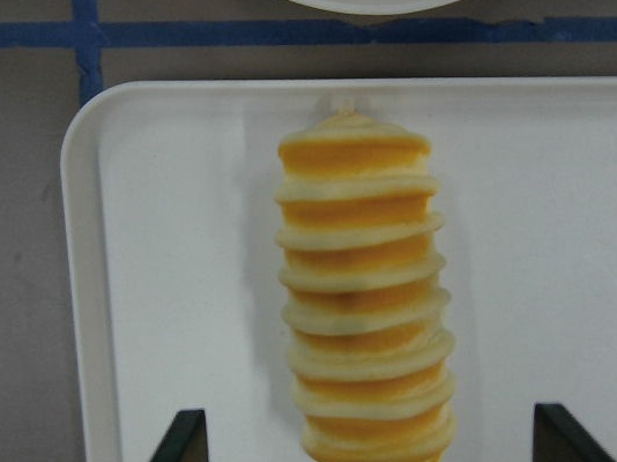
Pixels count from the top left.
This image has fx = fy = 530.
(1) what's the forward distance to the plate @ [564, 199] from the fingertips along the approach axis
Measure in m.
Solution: roughly 0.075 m
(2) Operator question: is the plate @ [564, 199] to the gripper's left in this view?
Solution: no
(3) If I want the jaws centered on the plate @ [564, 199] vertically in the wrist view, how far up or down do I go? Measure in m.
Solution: up by 0.063 m
